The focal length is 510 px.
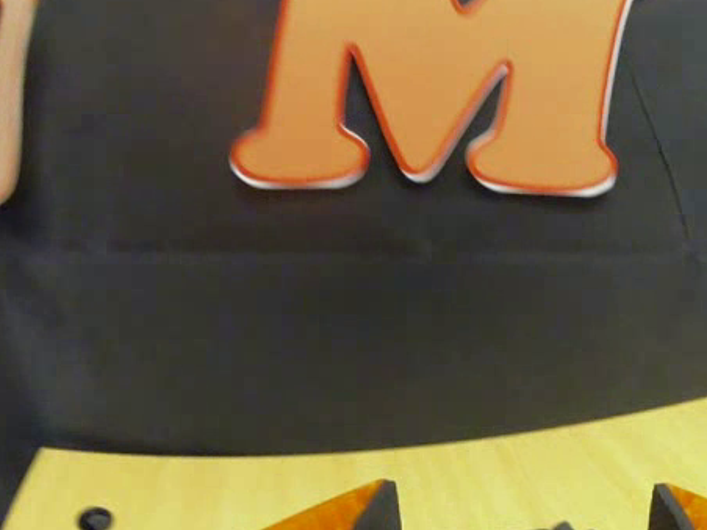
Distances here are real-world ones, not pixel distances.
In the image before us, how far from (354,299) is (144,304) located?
214mm

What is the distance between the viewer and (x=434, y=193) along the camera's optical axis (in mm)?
439

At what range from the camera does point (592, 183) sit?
1.406ft

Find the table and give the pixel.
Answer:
(501, 483)

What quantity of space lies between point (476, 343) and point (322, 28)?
37.8cm

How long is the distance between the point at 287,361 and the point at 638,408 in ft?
1.500

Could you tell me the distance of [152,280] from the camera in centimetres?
46.2

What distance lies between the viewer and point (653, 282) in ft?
1.569

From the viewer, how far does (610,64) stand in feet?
1.248

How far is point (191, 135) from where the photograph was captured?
0.405 meters

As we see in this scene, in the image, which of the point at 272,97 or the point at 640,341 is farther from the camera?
the point at 640,341

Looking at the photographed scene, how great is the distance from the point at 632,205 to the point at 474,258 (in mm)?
175

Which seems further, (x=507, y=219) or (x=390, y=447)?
(x=390, y=447)

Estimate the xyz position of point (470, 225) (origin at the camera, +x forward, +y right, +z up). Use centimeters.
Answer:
(45.4, 10.7, 4.2)

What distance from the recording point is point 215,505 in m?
0.492

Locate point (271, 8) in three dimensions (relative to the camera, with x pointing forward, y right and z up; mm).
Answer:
(362, -86, 232)

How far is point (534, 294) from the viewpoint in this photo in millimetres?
483

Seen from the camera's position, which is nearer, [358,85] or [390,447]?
[358,85]
